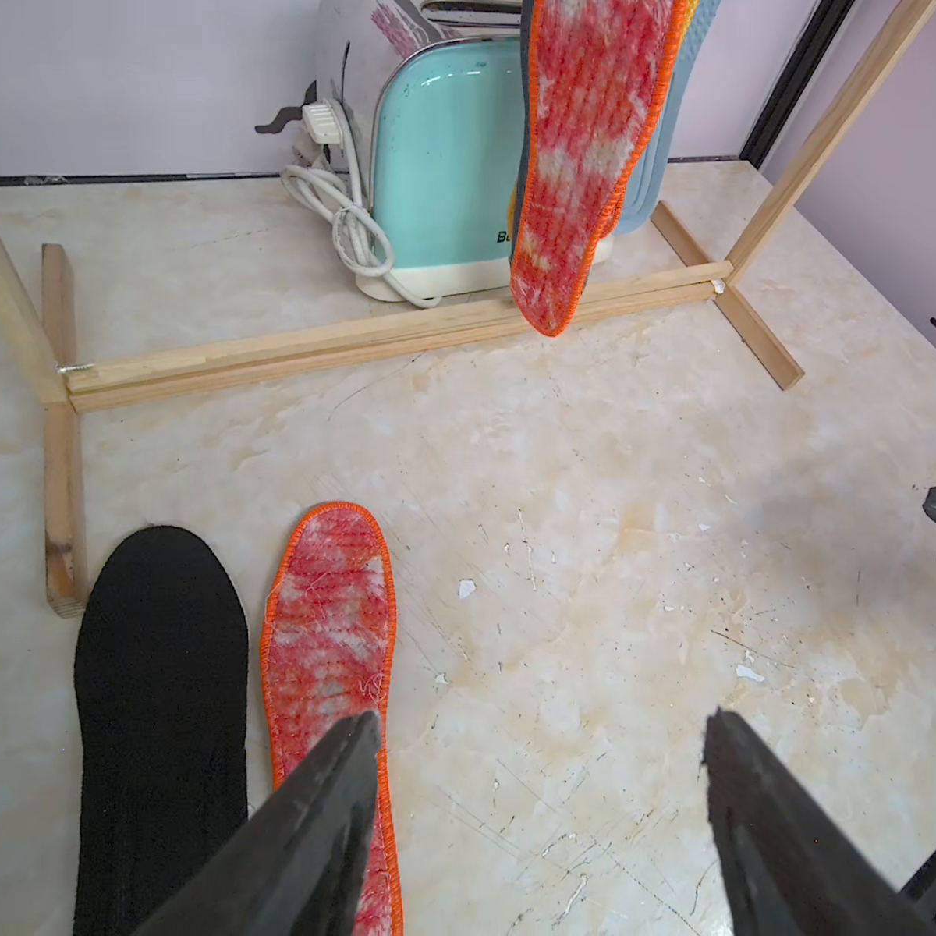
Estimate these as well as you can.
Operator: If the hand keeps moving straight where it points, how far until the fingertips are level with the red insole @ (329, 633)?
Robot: The red insole @ (329, 633) lies ahead of the gripper tips, along the gripper axis, by 16.5 cm.
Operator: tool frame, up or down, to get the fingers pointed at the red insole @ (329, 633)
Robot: In the gripper frame, pointing straight at the red insole @ (329, 633) requires the gripper to move down.
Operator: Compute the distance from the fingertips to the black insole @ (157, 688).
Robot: Measured at the fingertips, my distance to the black insole @ (157, 688) is 27.1 cm.
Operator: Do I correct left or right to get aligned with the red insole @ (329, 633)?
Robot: To center on the red insole @ (329, 633), the arm must translate left.
